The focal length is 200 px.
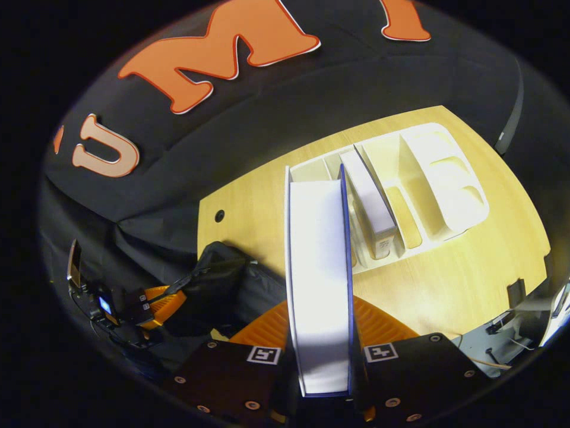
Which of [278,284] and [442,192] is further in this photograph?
[278,284]

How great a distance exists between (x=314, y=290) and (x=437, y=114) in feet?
2.471

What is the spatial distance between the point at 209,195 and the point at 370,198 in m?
0.748

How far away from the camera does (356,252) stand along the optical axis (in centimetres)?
42.0

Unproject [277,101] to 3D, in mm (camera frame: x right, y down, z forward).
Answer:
(-32, -320, 406)

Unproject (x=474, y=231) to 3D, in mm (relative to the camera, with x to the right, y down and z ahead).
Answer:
(447, 45, 283)

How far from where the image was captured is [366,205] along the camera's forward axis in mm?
230

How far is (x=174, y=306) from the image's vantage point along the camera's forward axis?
27.8 centimetres

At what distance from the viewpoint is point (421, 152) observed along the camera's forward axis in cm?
27.4

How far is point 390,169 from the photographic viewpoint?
399 mm

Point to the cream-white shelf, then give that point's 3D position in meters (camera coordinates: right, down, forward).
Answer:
[440,178], at (0.274, -0.077, 0.253)

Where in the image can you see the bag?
(220, 279)

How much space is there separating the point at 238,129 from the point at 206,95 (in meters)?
0.166

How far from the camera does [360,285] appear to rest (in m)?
0.392

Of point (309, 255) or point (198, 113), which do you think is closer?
point (309, 255)

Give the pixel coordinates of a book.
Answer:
(318, 267)

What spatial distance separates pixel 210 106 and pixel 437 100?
0.702 m

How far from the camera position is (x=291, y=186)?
13.3cm

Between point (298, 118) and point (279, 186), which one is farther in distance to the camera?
point (279, 186)

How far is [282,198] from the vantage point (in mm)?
606
